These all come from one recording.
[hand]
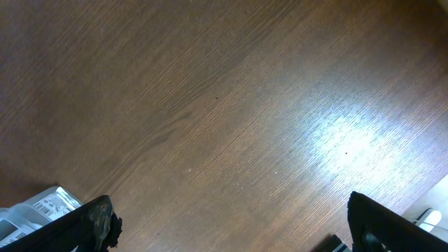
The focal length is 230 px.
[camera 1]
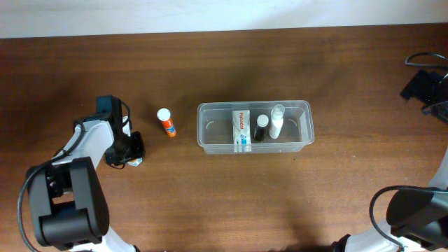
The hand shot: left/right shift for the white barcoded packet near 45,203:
9.2 in left
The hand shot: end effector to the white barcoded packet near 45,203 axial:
6.0 in
